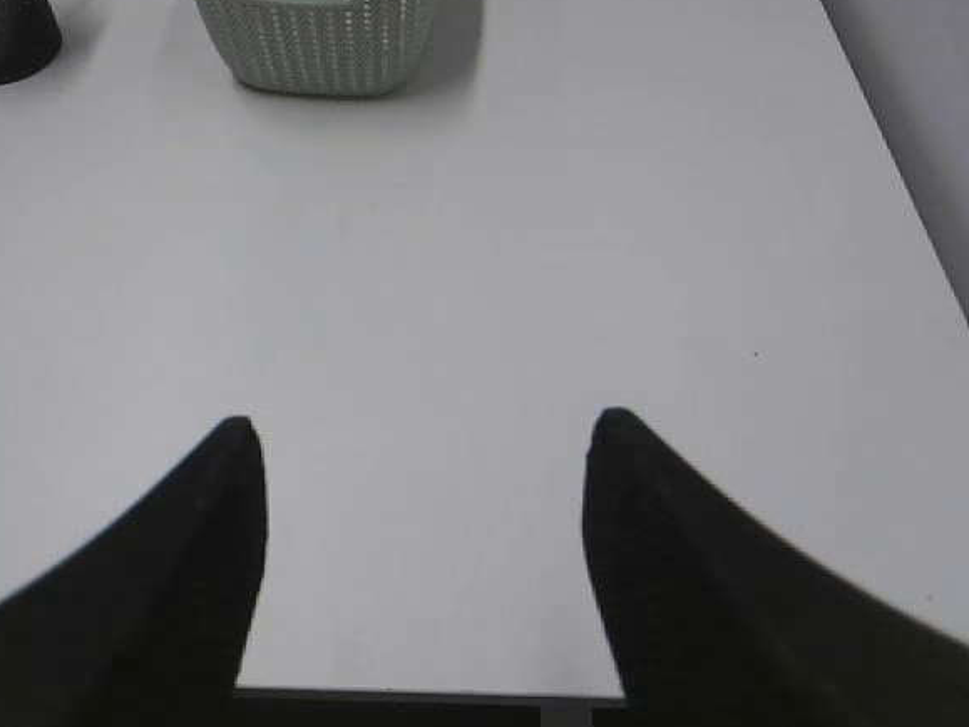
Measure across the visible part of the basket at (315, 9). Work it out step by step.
True span: about 13.6 cm
Edge pixels: (201, 16), (434, 16)
Span in the image = 434 - 201 = 233 px
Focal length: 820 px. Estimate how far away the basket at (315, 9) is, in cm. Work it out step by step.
Depth = focal length * true span / span in the image = 820 * 13.6 / 233 = 47.9 cm
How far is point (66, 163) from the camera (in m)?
0.48
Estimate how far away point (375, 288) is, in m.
0.42
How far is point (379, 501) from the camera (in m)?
0.35
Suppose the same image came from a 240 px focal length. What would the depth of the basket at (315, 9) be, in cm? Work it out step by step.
Depth = focal length * true span / span in the image = 240 * 13.6 / 233 = 14.0 cm
